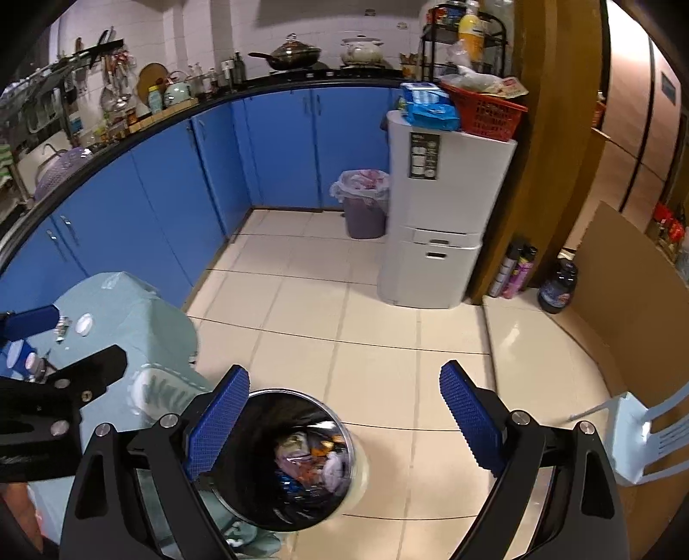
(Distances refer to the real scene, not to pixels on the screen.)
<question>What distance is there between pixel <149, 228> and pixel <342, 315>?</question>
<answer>Around 84.3cm.</answer>
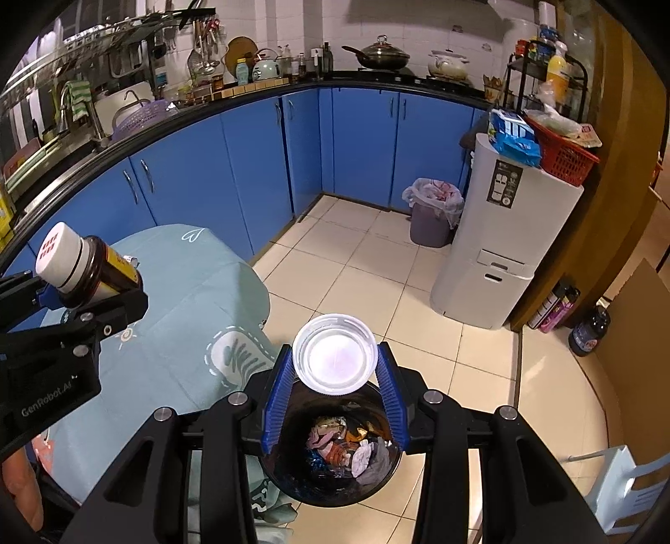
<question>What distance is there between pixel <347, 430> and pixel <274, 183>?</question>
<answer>Around 109.5cm.</answer>
